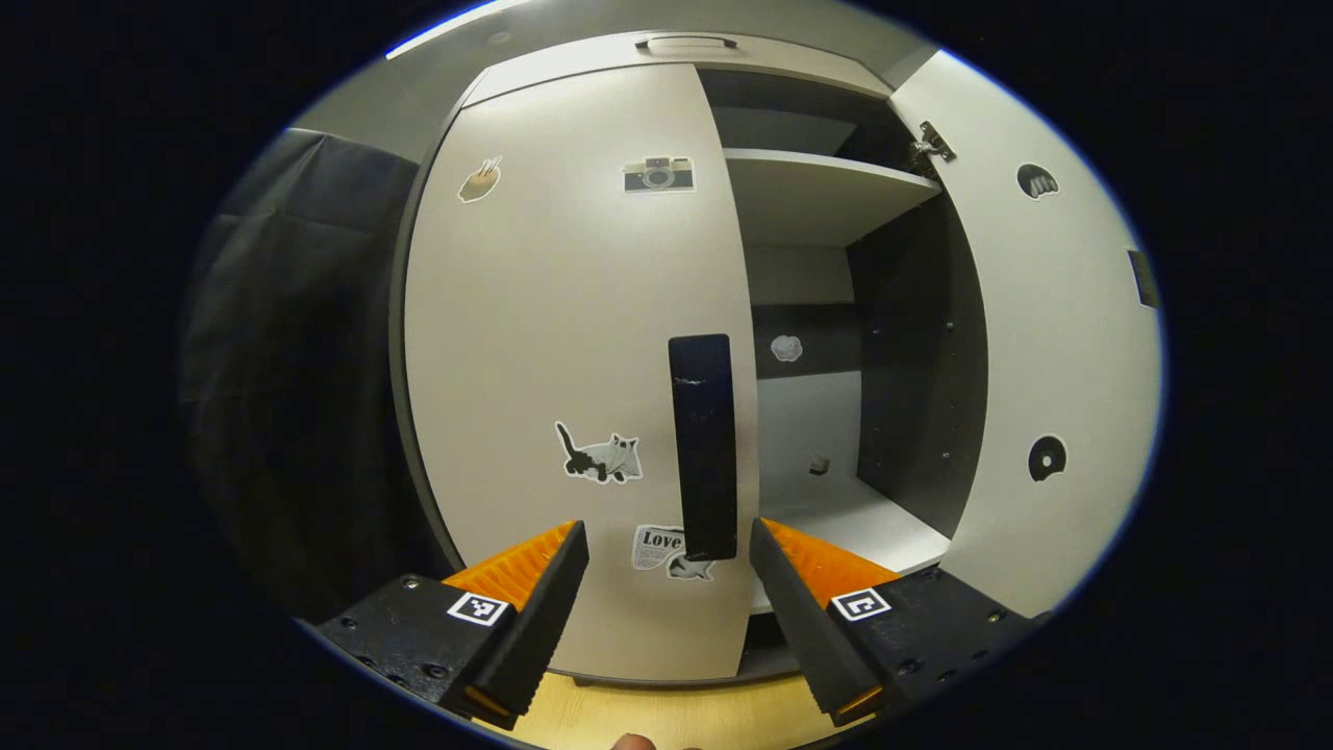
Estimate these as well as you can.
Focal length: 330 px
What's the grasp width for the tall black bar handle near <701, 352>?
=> Close to 2.9 centimeters.
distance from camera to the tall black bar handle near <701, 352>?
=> Its depth is about 15.5 centimeters.
